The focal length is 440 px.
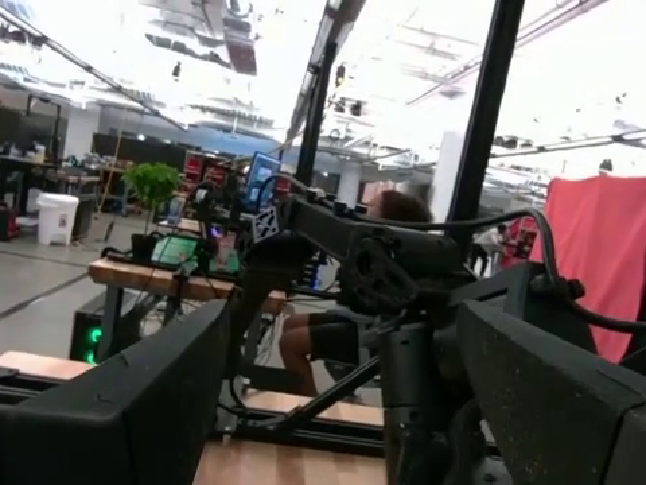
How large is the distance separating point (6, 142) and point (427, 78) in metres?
4.953

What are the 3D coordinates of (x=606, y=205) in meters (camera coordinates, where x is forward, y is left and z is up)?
(2.959, -1.897, 0.248)

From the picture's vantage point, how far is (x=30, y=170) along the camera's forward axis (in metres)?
5.051

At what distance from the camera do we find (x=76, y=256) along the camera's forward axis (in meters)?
4.731

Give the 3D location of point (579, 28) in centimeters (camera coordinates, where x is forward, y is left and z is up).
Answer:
(334.8, -194.3, 161.9)

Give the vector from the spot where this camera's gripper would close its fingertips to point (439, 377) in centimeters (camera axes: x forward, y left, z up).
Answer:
(16.1, -6.5, -6.4)

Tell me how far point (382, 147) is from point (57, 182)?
4.017 metres

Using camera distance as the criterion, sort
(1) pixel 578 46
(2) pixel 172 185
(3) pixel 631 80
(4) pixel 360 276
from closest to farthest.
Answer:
(4) pixel 360 276 → (2) pixel 172 185 → (1) pixel 578 46 → (3) pixel 631 80

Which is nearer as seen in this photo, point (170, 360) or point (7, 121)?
point (170, 360)

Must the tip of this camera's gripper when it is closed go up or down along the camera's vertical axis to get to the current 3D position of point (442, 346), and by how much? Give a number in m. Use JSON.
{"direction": "down", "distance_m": 0.043}

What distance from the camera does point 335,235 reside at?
15.52 inches

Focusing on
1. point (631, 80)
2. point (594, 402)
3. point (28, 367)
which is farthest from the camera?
point (631, 80)

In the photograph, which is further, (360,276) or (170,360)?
(360,276)

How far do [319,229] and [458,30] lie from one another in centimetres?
412.7

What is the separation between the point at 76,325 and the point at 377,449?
6.022ft

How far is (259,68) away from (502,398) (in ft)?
17.572

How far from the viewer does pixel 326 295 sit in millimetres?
1898

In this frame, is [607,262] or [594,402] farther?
[607,262]

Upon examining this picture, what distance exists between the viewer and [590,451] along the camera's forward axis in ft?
0.212

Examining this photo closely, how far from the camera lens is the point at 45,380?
726mm

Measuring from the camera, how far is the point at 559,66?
155.93 inches

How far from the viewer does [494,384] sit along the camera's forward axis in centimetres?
8.9

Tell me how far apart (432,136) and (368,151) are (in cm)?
78.5

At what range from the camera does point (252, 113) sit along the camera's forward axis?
5.199m

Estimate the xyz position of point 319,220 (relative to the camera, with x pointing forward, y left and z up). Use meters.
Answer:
(0.425, 0.004, 0.021)

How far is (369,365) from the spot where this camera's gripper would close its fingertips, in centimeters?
65.1

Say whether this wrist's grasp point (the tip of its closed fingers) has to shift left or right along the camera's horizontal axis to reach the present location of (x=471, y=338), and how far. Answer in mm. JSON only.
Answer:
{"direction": "right", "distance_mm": 27}
